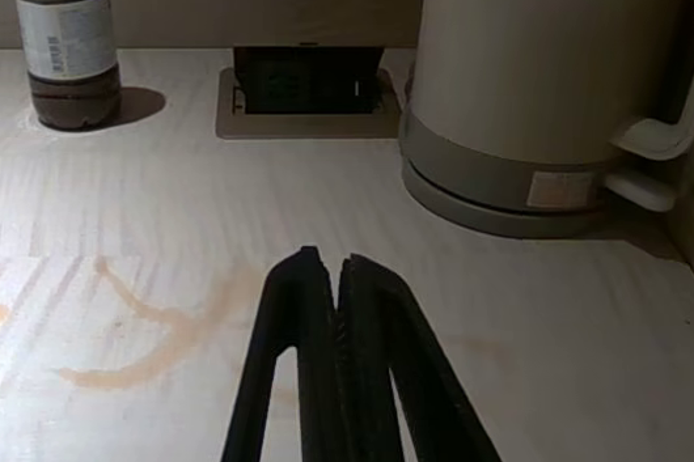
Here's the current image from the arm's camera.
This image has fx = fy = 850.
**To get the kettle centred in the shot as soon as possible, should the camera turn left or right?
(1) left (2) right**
(2)

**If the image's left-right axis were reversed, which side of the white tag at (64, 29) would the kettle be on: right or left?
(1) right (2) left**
(2)

